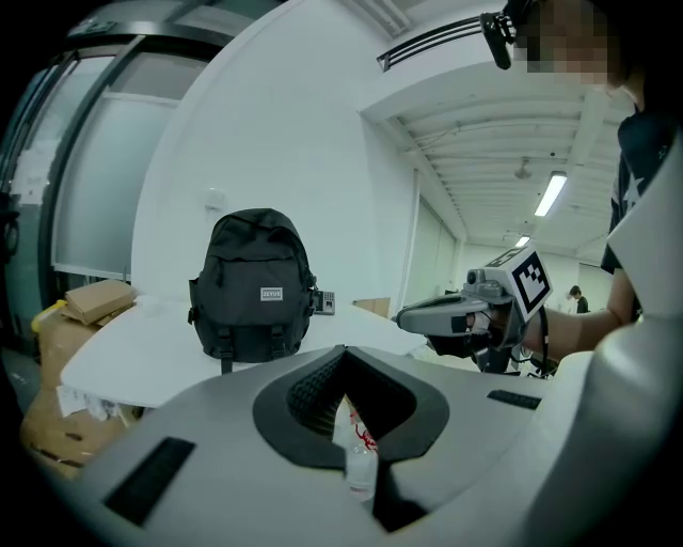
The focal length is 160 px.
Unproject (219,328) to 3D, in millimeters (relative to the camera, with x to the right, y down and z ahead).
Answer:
(-263, 119, 283)

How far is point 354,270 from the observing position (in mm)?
1326

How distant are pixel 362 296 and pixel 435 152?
201.0 cm

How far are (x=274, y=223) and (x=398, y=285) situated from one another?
1782 mm

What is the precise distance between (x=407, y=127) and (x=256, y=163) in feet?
5.403

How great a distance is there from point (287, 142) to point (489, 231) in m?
5.298

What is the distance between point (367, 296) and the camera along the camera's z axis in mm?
1502

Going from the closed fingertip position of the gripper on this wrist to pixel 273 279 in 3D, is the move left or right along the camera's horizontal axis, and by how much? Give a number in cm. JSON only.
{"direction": "left", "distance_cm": 17.0}

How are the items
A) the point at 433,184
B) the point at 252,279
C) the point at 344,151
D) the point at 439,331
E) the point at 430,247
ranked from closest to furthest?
the point at 439,331 < the point at 252,279 < the point at 344,151 < the point at 433,184 < the point at 430,247

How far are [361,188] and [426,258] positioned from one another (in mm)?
2187

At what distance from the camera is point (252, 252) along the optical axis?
1.157ft

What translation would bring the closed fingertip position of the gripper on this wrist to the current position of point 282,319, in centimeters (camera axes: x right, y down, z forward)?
(-14.4, 5.3, 23.1)

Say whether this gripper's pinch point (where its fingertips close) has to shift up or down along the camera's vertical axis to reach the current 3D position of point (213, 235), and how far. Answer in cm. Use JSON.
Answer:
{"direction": "up", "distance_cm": 13.9}

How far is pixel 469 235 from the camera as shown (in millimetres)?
4492

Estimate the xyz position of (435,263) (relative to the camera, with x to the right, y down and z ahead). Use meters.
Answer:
(2.074, -0.212, 3.306)

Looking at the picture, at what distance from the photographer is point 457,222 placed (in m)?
3.539

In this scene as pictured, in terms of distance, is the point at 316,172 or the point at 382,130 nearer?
the point at 316,172

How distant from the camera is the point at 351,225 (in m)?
1.221

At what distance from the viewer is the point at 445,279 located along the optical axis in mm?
4164

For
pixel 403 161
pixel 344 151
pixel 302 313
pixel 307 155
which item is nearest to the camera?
pixel 302 313

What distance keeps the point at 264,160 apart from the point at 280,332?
879 mm

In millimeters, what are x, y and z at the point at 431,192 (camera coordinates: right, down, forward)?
(1459, -1319, 2300)

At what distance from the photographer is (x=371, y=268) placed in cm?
148.0

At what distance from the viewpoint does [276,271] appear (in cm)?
36.9

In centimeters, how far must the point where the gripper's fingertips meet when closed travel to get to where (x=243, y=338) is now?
31.2

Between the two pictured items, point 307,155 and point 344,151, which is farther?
point 344,151

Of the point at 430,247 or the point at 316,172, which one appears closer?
the point at 316,172
